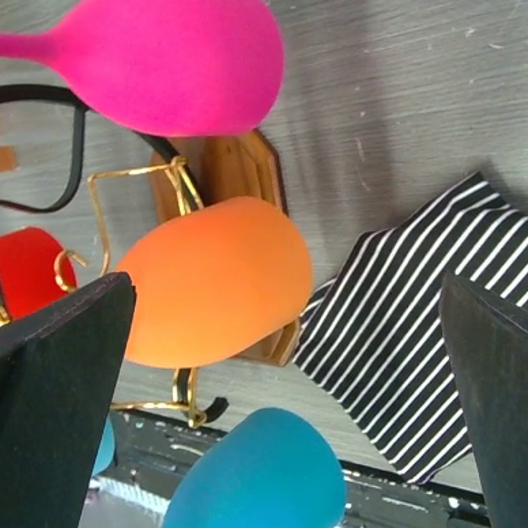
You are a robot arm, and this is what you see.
Q1. To tow the black-and-white striped cloth near <373, 347> toward the nearer side edge of the picture, do you pull it left?
A. yes
B. no
A1. B

Q2. Which half of the picture would contain the part of the black-and-white striped cloth near <373, 347>, right or left, after a flip that keeps the left and right edges where they are?
A. right
B. left
A2. A

